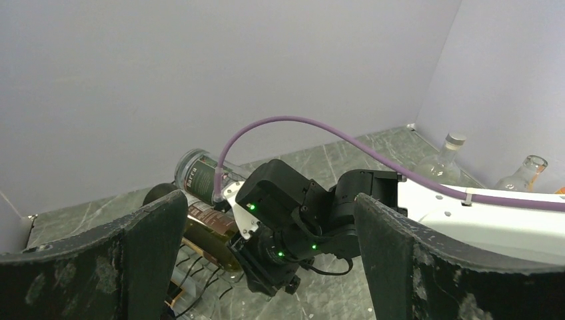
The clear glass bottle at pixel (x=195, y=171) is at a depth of 53.5 centimetres.
